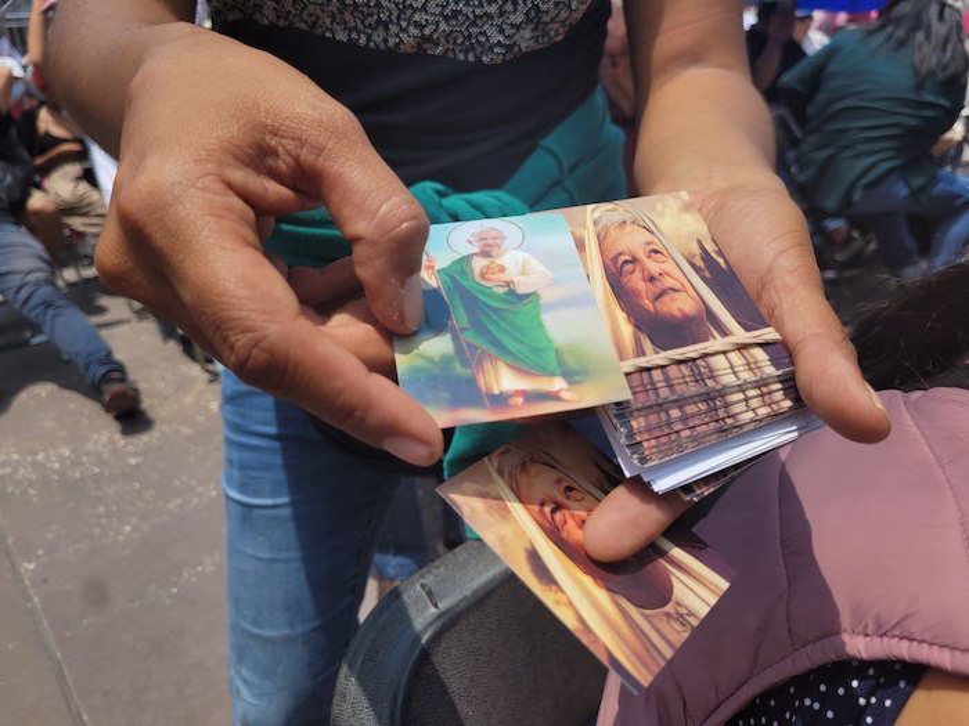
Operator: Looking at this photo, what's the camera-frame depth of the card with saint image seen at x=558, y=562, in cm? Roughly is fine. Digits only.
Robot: 35
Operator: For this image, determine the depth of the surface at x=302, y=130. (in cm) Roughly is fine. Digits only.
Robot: 35
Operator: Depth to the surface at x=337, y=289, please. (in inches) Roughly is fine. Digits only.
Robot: 15
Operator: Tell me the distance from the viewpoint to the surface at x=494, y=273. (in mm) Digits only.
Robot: 406
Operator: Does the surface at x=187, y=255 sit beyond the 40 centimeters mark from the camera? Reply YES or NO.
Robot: NO
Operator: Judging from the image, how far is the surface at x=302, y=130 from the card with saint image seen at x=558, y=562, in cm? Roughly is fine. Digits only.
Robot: 14
